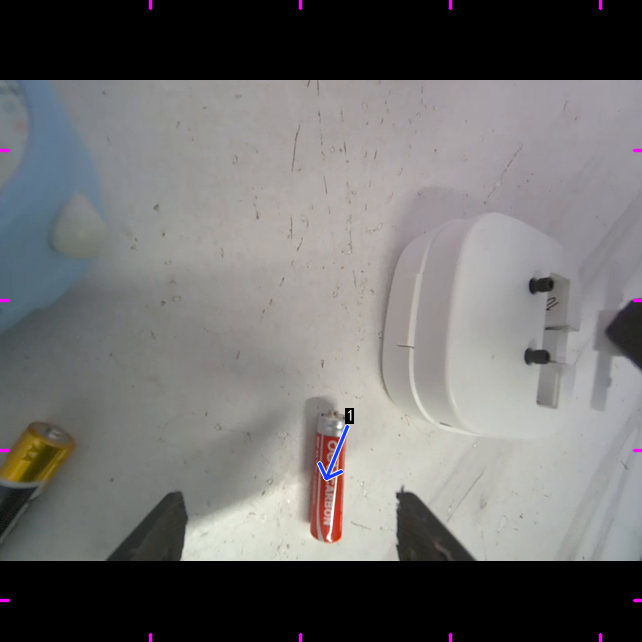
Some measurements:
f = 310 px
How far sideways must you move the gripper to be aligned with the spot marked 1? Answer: Right: 0.5 inches
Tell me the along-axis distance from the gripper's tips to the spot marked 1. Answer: 1.1 inches
